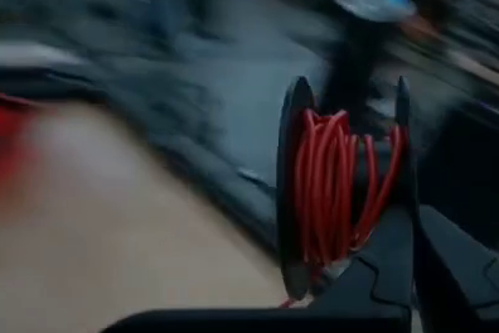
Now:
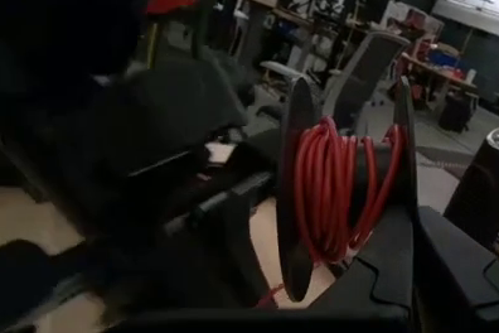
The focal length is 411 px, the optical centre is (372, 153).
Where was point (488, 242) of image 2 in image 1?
[361, 116]
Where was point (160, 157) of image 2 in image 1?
moved
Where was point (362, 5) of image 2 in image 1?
out of view
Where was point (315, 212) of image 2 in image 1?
moved
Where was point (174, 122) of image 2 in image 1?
moved
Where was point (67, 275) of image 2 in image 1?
moved
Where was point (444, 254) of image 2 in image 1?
on the gripper
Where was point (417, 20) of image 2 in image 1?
out of view
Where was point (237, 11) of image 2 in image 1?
out of view
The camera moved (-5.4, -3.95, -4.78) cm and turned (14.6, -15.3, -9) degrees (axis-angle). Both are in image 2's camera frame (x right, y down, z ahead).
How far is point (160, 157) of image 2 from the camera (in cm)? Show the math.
Same point in image 1: it moved, so can't triangulate
Depth ≈ 17.2 cm
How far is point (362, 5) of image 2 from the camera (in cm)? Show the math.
Same point in image 1: out of view, so can't triangulate
Depth ≈ 370.5 cm
